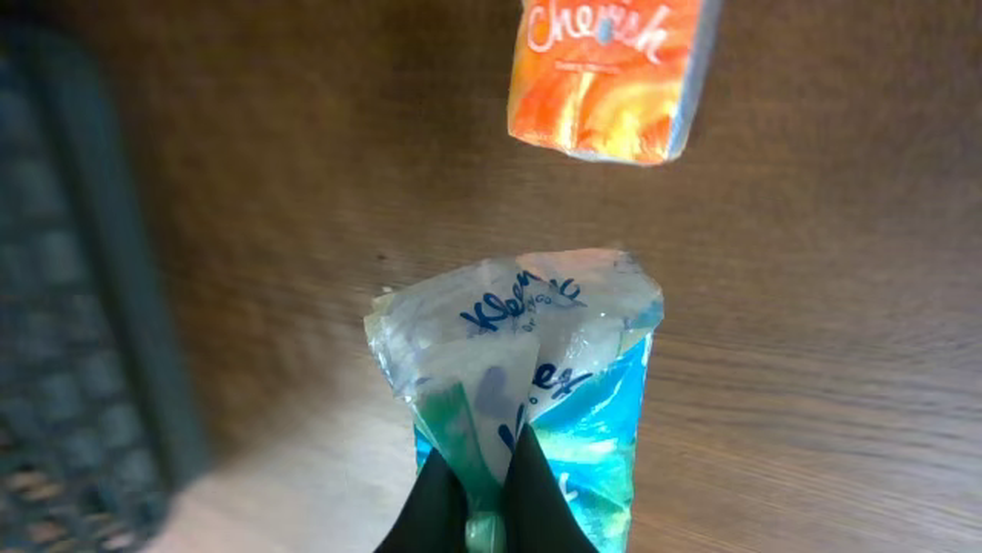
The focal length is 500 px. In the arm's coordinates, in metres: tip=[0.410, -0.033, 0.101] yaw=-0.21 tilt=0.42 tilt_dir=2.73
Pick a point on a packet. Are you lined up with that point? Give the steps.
Packet: pixel (611, 54)
Spot straight below the gripper: (603, 271)
Error right in the picture ~ 0.002 m
Error up in the picture ~ 0.074 m
Picture right, in the arm's axes = (cos(yaw), sin(yaw)) = (cos(-0.21), sin(-0.21)) = (0.978, -0.208)
Picture up, in the arm's axes = (-sin(yaw), cos(yaw)) = (0.208, 0.978)
Move = error right * picture right + error up * picture up = 0.002 * (0.978, -0.208) + 0.074 * (0.208, 0.978) = (0.017, 0.072) m
Goal = tip + move = (0.410, -0.033) + (0.017, 0.072) = (0.427, 0.039) m
Length of the move = sqrt(0.017**2 + 0.072**2) = 0.074 m
Lined up (within 0.02 m)? 0.074 >= 0.02, so no
